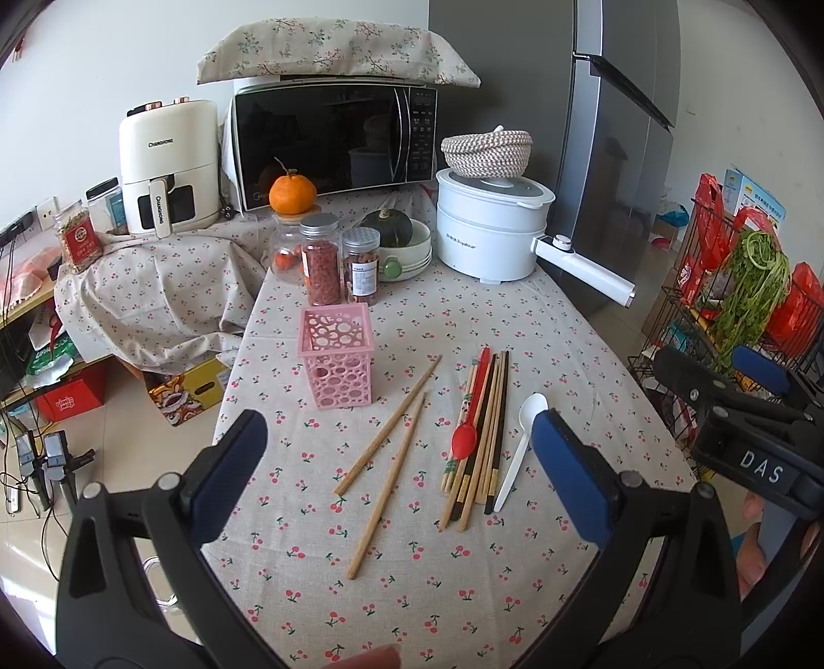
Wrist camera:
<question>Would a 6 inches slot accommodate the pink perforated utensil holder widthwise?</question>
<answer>yes</answer>
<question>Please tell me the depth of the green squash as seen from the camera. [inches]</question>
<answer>21.4</answer>
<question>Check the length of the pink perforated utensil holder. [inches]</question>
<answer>4.6</answer>
